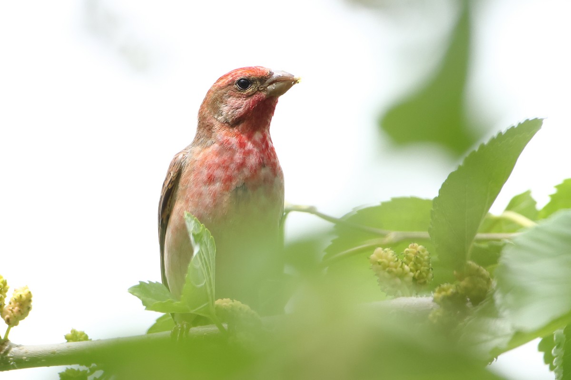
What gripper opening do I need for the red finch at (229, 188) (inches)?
Roughly 1.9 in

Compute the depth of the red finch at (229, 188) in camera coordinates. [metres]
Roughly 0.364 m

